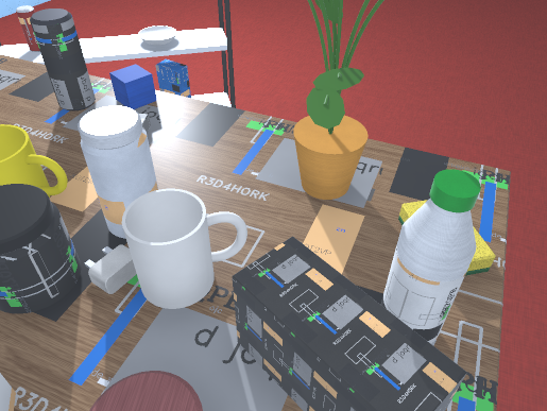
**Work out whether the jar near (16, 247) or the charger near (112, 269) is the more distant one.**
The charger

**What depth would a depth sensor at the camera report for the spot at pixel (290, 378)?**
35.5cm

**nearer the camera? the spot at pixel (133, 365) or the spot at pixel (356, 295)**
The spot at pixel (356, 295)

**Estimate the real-world distance between the jar near (16, 247) and the charger near (112, 269).**
8.7cm

**How far back is the spot at pixel (149, 32) relative to the spot at pixel (166, 198), as seen by the camera?**
120.8cm

**Depth check: is the spot at pixel (365, 312) in front of the spot at pixel (286, 165) from the camera's point of view?**
Yes

